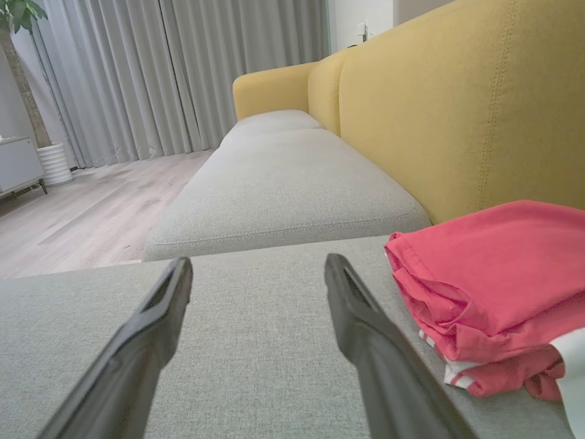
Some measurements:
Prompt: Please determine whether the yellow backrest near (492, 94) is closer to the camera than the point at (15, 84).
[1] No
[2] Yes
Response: [2] Yes

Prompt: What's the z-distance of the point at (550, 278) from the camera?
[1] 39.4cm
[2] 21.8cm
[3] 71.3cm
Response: [2] 21.8cm

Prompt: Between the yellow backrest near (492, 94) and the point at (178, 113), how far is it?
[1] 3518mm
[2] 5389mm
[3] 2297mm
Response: [1] 3518mm

